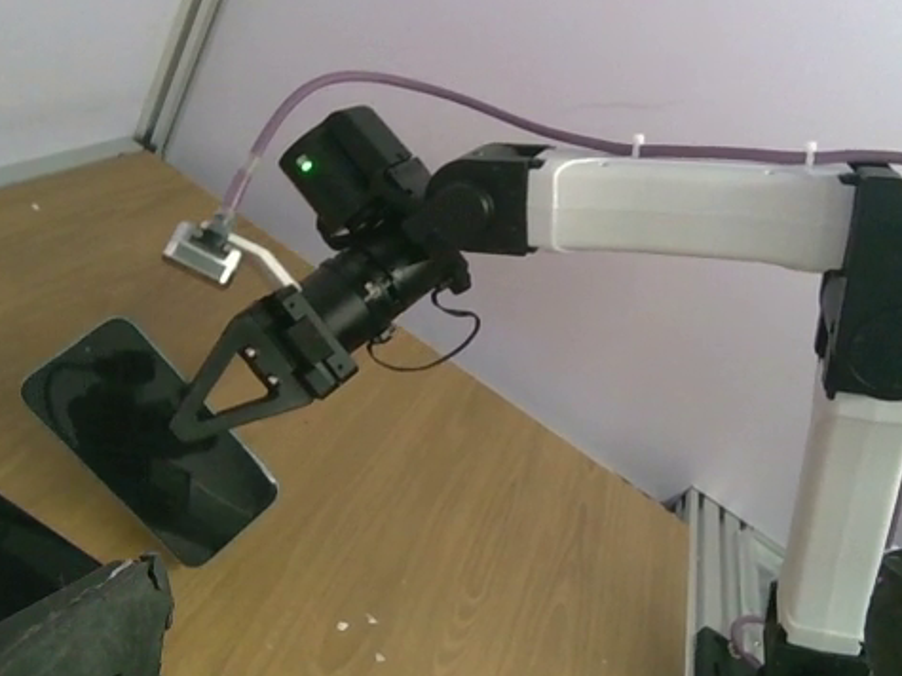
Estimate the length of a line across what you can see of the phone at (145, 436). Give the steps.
Real span: about 14.2 cm
Endpoints: (67, 350), (234, 534)
Span in pixels = sqrt((234 - 67)^2 + (534 - 350)^2) = 248 px
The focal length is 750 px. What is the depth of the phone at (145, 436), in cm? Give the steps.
Distance from the camera = focal length * real span / span in pixels = 750 * 14.2 / 248 = 42.9 cm
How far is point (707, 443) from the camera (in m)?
0.835
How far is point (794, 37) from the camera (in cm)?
65.7
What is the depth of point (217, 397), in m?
0.561
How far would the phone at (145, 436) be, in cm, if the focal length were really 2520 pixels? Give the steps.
Distance from the camera = focal length * real span / span in pixels = 2520 * 14.2 / 248 = 144.3 cm
